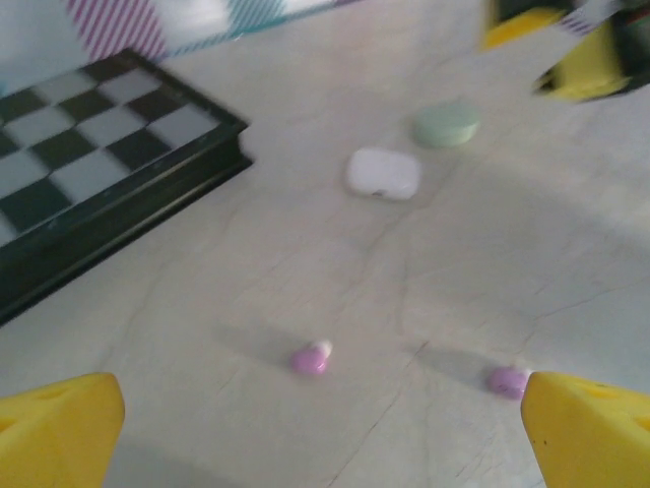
camera to the spot at 50,156 longer than camera to the pale green case at 447,125? Reply YES or NO.
NO
how far away is the spot at 44,43 from the camera in this shot
Measure in millimeters.
roughly 408 millimetres
From the camera's point of view, is the spot at 585,51 or the spot at 579,160 farther away?
the spot at 579,160
Let me check the distance from the pale green case at 447,125 to the spot at 541,230. Measure in millimeters.
roughly 122 millimetres
I'd like the distance from the camera to the white charging case at 383,174. Measure in millimeters.
roughly 320 millimetres
Which is further off, the spot at 541,230 or the spot at 619,411?
the spot at 541,230
Quick one: depth of the spot at 71,132 (millimeters)?
roughly 310 millimetres
